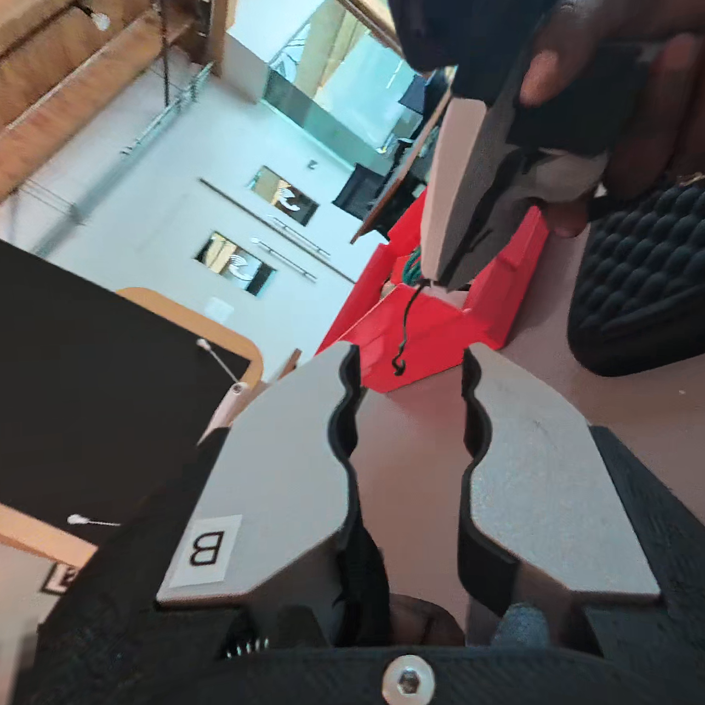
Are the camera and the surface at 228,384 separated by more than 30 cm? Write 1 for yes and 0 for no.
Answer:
1
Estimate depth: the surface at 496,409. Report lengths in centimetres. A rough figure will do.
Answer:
I'd estimate 9 cm.
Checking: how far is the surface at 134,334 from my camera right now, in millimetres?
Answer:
Approximately 655 mm.
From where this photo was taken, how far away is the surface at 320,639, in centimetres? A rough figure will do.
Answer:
Its depth is about 6 cm.
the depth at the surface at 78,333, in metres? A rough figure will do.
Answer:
Approximately 0.65 m.
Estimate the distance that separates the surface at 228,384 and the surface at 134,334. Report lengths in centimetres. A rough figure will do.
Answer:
My estimate is 14 cm.
